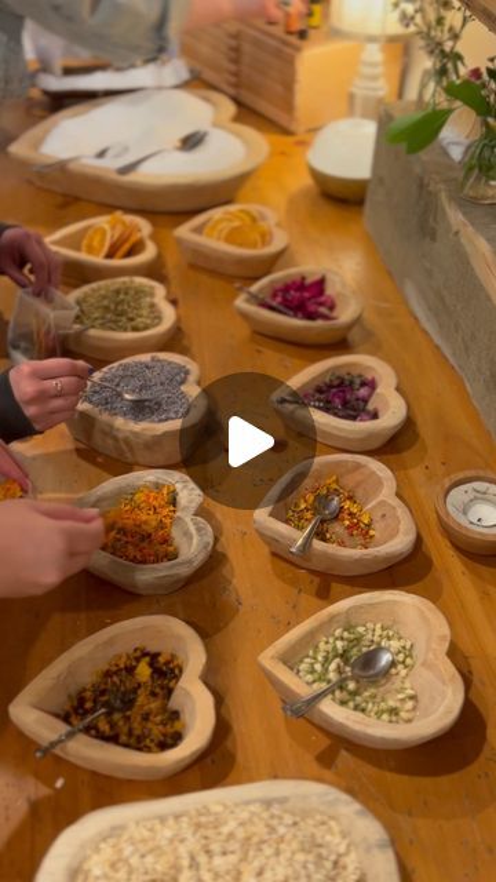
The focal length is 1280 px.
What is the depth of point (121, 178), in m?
2.091
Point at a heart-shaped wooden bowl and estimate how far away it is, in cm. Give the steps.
Pixel: (143, 183)
Opposite edges: (11, 156), (265, 159)
Span in the image = sqrt((265 - 11)^2 + (159 - 156)^2) = 254 px
Real span ≈ 41.9 cm
Distance from the camera = focal length * real span / span in the image = 1280 * 41.9 / 254 = 211.1 cm
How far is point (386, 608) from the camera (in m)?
1.423
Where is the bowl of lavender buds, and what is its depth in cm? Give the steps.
Pixel: (142, 409)
Opposite edges: (69, 426), (205, 396)
Span in the image = sqrt((205 - 69)^2 + (426 - 396)^2) = 139 px
Real span ≈ 17.8 cm
Distance from the camera = focal length * real span / span in the image = 1280 * 17.8 / 139 = 163.9 cm
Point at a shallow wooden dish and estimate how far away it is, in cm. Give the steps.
Pixel: (269, 793)
Opposite edges: (54, 842), (376, 820)
Span in the image = sqrt((376 - 54)^2 + (842 - 820)^2) = 323 px
Real span ≈ 31.8 cm
Distance from the camera = focal length * real span / span in the image = 1280 * 31.8 / 323 = 126.0 cm
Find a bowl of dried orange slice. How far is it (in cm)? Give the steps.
Pixel: (105, 248)
Opposite edges: (53, 250), (155, 243)
Span in the image = sqrt((155 - 53)^2 + (250 - 243)^2) = 102 px
Real span ≈ 15.5 cm
Distance from the camera = focal length * real span / span in the image = 1280 * 15.5 / 102 = 194.5 cm
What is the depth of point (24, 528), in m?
1.328
